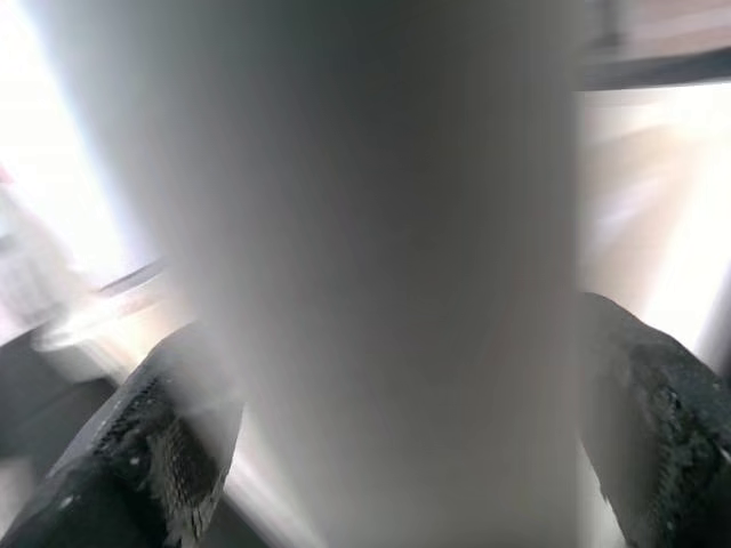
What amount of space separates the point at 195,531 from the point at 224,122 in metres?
0.061

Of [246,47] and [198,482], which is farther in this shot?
[198,482]

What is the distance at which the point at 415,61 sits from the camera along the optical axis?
4.8 centimetres

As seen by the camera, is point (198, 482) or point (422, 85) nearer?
point (422, 85)

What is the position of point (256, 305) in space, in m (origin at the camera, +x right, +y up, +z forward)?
(-0.015, -0.005, 0.065)

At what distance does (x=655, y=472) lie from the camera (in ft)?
0.214

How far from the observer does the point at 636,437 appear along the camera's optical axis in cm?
6.8

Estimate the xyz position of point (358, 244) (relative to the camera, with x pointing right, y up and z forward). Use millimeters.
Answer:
(-1, 3, 58)

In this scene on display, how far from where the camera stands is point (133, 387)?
0.226 feet

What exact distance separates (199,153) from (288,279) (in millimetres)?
19

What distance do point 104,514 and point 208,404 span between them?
0.021 meters

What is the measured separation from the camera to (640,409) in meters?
0.067

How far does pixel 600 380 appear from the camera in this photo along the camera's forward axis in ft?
0.244

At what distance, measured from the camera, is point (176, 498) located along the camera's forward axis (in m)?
0.068

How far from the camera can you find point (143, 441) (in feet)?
0.202

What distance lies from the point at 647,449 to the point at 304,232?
58 millimetres

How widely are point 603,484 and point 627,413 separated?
1.7 centimetres

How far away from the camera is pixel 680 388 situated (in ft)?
0.204

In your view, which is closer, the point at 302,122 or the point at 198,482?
the point at 302,122

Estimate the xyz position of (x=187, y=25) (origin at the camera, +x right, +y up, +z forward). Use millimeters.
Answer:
(-32, 44, 82)
